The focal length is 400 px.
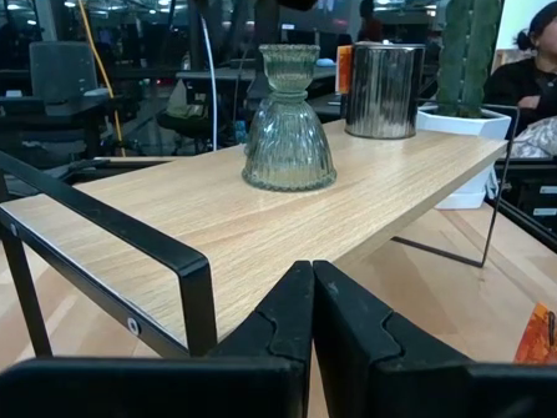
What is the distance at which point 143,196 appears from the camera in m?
0.248

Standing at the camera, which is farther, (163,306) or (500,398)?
(163,306)

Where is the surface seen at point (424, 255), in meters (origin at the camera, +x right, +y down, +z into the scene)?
(0.177, 0.056, 0.495)

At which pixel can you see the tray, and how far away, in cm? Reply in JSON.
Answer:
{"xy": [242, 228], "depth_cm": 20.7}

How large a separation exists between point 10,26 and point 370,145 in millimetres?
2946

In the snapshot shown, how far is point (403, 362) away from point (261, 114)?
240 millimetres

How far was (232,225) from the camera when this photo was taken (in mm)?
211

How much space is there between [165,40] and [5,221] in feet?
8.681

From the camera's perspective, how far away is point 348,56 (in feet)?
1.453

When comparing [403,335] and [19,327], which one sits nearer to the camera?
[403,335]

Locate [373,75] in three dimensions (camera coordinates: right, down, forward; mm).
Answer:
(95, -135, 407)

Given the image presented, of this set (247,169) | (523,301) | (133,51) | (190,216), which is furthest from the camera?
(133,51)

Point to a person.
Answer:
(548, 54)

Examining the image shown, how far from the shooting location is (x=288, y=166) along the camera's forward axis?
0.858 feet

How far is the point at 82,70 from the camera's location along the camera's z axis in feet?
5.964

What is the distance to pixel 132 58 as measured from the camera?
2.564 metres

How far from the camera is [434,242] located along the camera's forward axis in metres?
0.527

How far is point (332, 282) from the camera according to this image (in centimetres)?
9.0

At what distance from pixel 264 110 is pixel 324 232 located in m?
0.112
